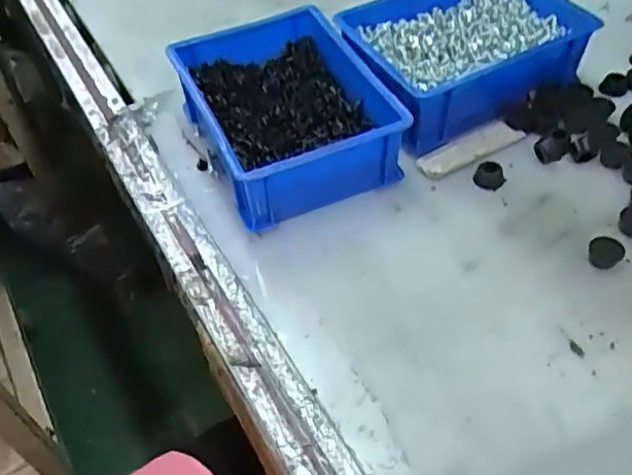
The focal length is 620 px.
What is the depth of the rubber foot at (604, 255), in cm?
46.3
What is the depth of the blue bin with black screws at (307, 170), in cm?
53.7
